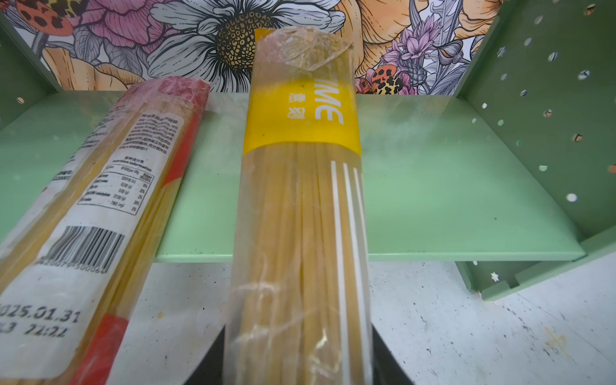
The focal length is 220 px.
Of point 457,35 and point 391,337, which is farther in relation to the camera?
point 457,35

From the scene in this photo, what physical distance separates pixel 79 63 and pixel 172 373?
1.420ft

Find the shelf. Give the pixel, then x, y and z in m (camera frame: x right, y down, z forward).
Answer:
[451,200], at (0.114, 0.006, 0.182)

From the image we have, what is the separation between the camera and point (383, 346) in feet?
0.216

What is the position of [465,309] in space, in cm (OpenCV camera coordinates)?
(17.4, 12.1, 25.6)

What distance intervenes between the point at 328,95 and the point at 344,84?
16mm

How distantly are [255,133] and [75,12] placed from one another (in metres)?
0.398

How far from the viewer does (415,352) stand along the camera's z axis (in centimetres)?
22.9

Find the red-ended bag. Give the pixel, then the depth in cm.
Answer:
(94, 217), 11.5 cm

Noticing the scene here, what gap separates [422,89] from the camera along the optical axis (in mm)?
527

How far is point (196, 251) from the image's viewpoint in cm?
14.4

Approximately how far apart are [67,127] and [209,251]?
0.701 ft

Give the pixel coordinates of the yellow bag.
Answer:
(298,217)

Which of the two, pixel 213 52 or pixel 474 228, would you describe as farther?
pixel 213 52

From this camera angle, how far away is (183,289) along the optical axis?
24.9cm

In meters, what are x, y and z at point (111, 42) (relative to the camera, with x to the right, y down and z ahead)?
(-0.298, -0.213, 0.315)

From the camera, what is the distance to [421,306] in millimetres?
254

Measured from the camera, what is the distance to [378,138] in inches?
8.79

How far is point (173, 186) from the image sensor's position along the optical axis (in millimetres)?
160
